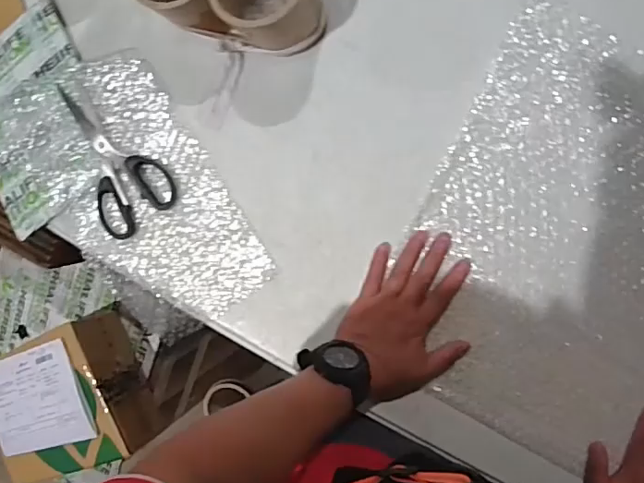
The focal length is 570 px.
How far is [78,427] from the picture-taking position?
71.9cm

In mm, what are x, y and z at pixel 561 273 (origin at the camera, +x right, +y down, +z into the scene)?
(235, 27, 520)

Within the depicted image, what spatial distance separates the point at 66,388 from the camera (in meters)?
0.723

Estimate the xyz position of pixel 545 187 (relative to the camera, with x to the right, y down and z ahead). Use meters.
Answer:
(0.215, -0.055, 0.517)

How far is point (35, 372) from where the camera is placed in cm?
73.7

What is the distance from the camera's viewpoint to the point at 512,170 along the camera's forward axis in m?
0.523

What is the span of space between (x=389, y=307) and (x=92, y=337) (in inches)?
18.10

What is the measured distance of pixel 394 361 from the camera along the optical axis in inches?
20.11

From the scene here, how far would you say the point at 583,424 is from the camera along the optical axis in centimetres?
52.0

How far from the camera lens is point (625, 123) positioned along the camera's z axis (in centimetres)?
50.1

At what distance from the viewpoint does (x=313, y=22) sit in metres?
0.524

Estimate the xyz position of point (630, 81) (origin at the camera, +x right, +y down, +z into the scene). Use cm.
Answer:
(31.4, -16.9, 50.2)

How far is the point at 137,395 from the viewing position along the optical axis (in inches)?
31.30
